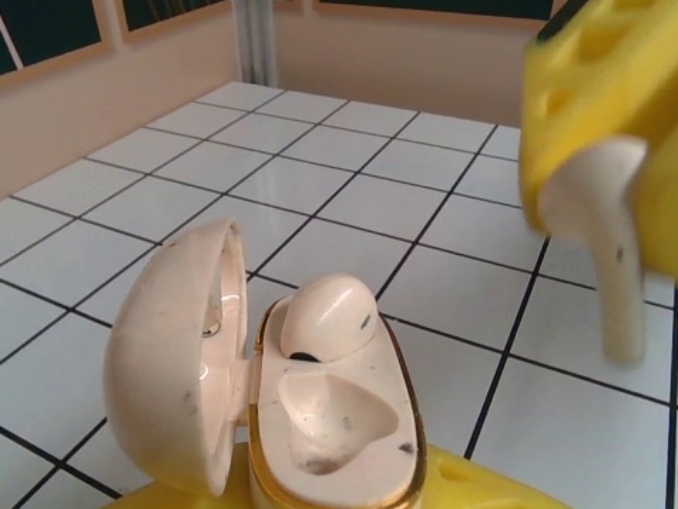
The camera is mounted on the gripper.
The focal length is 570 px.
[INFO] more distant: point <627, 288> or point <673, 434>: point <673, 434>
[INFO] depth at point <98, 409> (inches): 13.2
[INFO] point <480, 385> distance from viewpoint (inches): 14.0
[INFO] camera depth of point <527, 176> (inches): 3.4
